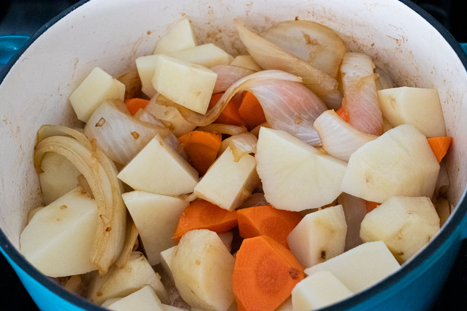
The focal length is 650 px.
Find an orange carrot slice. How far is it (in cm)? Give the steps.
Position in the image: (204, 219)
Edge pixels: (178, 221), (236, 215)
Apparent size = √((236 - 178)² + (221 - 215)²) = 58 px
Real size ≈ 3.0 cm
Depth = focal length × real size / apparent size = 650 × 3.0 / 58 = 33.6 cm
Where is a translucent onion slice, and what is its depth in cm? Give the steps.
Position in the image: (226, 96)
Edge pixels: (158, 103), (292, 74)
Apparent size = √((292 - 158)² + (103 - 74)²) = 137 px
Real size ≈ 7.4 cm
Depth = focal length × real size / apparent size = 650 × 7.4 / 137 = 35.1 cm
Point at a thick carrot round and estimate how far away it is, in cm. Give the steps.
Position in the image: (267, 222)
Edge pixels: (238, 221), (297, 224)
Apparent size = √((297 - 238)² + (224 - 221)²) = 59 px
Real size ≈ 3.0 cm
Depth = focal length × real size / apparent size = 650 × 3.0 / 59 = 33.1 cm
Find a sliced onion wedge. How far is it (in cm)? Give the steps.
Position in the image: (98, 187)
Edge pixels: (62, 126), (121, 251)
Apparent size = √((121 - 62)² + (251 - 126)²) = 138 px
Real size ≈ 7.0 cm
Depth = focal length × real size / apparent size = 650 × 7.0 / 138 = 33.0 cm
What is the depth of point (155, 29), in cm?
39.4
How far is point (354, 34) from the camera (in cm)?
37.9
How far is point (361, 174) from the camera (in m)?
0.30
